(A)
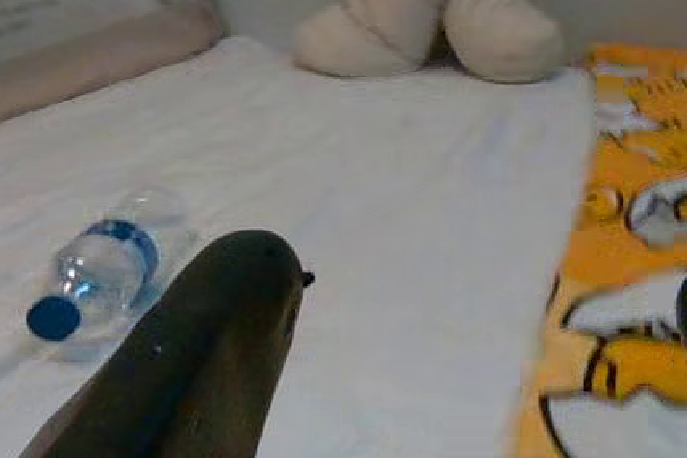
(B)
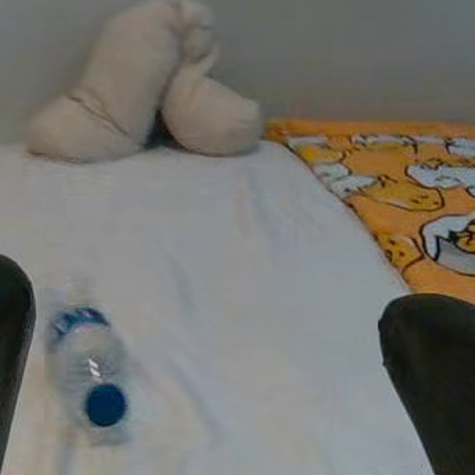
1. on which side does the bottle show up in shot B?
left
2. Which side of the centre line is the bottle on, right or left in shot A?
left
